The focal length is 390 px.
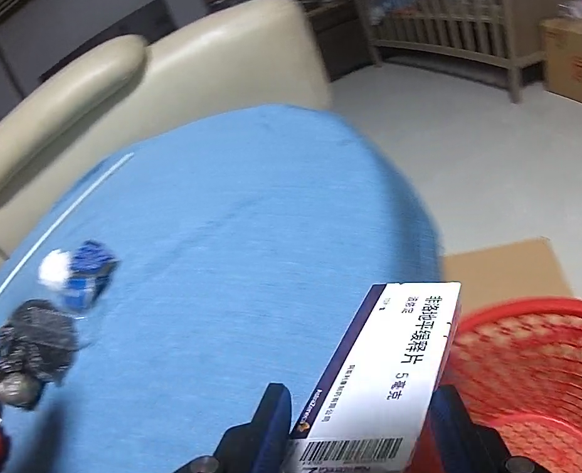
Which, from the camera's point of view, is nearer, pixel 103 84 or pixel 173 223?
pixel 173 223

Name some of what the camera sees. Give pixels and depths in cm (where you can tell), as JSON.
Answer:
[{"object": "wooden crib", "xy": [463, 0], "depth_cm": 145.0}, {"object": "cardboard sheet", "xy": [507, 270], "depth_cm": 38.7}, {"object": "white medicine box", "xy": [382, 382], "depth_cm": 11.7}, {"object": "red mesh trash basket", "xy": [570, 414]}]

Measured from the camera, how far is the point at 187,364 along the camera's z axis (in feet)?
0.80

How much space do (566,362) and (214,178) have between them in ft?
1.34

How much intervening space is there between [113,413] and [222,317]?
4.38 inches

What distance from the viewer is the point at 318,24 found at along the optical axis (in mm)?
2319

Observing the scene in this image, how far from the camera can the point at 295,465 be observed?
97 millimetres

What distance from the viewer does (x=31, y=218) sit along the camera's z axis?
2.513 feet

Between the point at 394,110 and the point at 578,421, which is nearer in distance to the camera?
the point at 578,421

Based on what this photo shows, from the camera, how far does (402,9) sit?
6.201 feet

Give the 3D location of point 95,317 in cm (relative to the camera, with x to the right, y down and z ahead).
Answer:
(-19.7, 7.2, 34.2)

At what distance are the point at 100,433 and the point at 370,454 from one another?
0.23 m

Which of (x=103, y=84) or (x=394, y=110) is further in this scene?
(x=394, y=110)

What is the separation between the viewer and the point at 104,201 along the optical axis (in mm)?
597

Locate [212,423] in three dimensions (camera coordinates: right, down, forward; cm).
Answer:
(-4.9, 10.5, 20.2)

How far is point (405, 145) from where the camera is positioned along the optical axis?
1.55 metres

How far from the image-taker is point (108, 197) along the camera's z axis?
604mm

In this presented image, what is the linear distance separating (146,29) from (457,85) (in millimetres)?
3690
